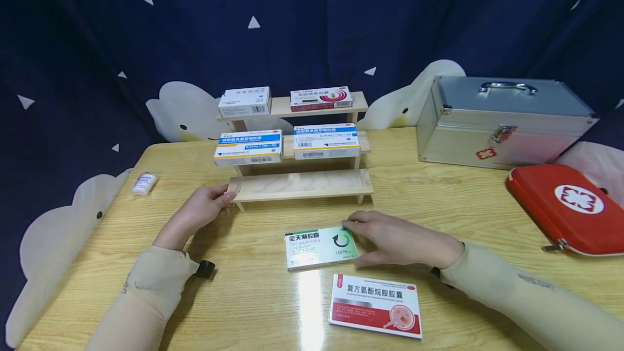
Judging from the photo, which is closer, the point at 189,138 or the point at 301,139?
the point at 301,139

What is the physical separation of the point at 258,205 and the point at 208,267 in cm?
16.1

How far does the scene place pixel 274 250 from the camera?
1.449ft

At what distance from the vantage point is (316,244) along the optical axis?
42.1 cm

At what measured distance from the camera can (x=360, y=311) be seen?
13.56 inches

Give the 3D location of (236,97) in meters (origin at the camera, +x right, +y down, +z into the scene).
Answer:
(-0.140, -0.167, 0.451)

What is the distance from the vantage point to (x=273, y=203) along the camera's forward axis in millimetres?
506

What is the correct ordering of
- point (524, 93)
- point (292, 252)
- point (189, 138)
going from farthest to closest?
point (189, 138)
point (524, 93)
point (292, 252)

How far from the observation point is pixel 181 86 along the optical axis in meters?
0.54

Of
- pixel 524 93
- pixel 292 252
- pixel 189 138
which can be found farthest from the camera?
pixel 189 138

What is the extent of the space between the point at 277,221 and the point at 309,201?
80 mm

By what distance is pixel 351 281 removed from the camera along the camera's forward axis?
37.1 centimetres

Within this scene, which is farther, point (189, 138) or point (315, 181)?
point (189, 138)

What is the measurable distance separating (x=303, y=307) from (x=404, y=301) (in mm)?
155

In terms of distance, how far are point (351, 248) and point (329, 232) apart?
49 millimetres

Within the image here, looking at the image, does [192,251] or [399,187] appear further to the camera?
[399,187]

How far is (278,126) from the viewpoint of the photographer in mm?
635

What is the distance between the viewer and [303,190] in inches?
18.47

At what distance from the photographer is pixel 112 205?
54.0 centimetres

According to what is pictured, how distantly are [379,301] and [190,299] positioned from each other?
1.011 ft

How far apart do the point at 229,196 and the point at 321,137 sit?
0.22m

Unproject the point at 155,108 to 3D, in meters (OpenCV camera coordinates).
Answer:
(-0.405, -0.194, 0.614)

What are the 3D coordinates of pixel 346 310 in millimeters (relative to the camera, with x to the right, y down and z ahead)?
(55, 224, 347)
